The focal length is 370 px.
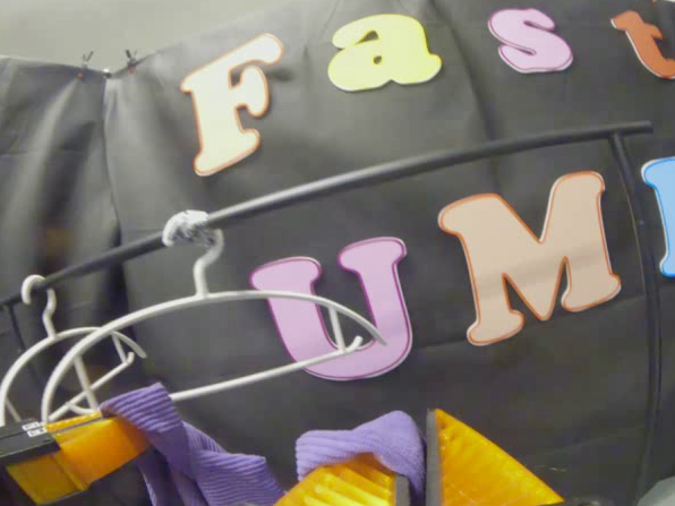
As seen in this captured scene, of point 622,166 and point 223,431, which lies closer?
point 622,166

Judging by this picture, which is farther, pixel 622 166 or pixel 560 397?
pixel 560 397

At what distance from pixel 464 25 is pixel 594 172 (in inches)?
19.95

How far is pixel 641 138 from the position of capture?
0.576 metres

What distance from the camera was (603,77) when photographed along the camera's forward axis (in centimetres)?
60.2

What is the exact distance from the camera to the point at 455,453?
0.312 feet

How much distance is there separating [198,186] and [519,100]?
704mm

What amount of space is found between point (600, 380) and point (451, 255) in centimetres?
46.5

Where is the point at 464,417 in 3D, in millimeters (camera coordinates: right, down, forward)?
(244, 381, 632)

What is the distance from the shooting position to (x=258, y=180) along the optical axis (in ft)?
2.334

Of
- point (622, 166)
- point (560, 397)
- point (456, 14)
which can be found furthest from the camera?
point (456, 14)

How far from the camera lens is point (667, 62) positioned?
0.551 m

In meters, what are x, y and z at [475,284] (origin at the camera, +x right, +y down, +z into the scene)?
(0.250, 0.066, 0.624)

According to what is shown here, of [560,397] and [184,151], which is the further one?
[184,151]

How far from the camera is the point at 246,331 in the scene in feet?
2.266

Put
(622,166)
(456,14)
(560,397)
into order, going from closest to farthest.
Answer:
(622,166) → (560,397) → (456,14)

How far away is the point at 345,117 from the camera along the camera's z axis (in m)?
0.701

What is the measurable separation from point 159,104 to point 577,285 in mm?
1048

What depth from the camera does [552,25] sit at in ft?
2.079

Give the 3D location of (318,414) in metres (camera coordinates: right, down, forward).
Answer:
(-0.053, 0.379, 0.687)

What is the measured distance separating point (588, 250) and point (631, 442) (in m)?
0.580

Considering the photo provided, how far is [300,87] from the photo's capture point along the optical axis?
2.351 feet

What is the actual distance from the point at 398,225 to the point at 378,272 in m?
0.104
